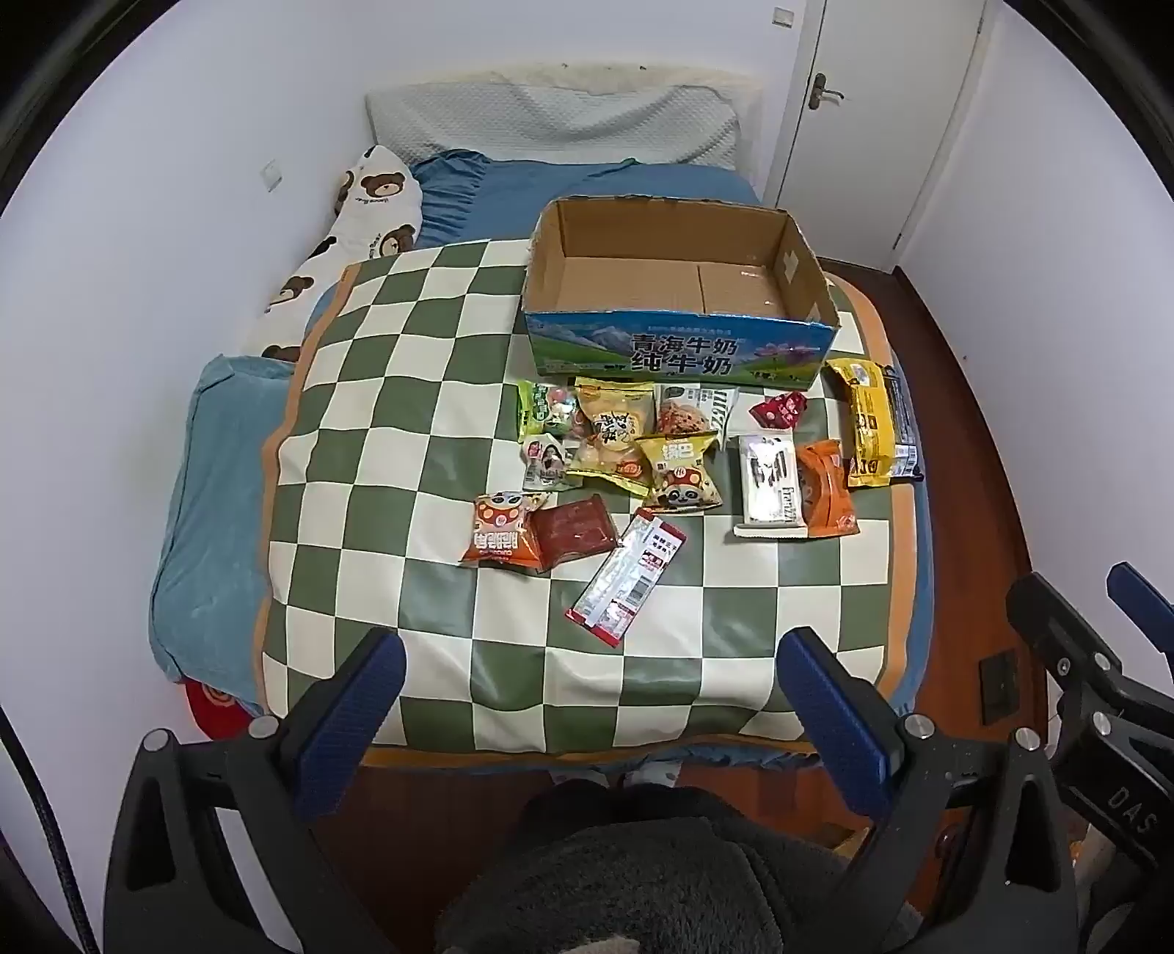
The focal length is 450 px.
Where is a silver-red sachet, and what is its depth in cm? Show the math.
Position in the image: (629, 577)
Edges: (590, 632), (665, 522)
Apparent span = sqrt((665 - 590)^2 + (632 - 522)^2) = 133 px
Physical span: about 13.0 cm
Distance = focal length * physical span / apparent span = 450 * 13.0 / 133 = 44.0 cm
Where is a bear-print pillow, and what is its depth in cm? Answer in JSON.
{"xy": [367, 213], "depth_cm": 112.0}
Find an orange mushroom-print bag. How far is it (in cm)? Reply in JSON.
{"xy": [503, 529], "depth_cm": 42.5}
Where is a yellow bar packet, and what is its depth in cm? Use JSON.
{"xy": [870, 423], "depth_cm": 44.5}
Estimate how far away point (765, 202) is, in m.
1.648
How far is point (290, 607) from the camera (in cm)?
42.2
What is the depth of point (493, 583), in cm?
42.6
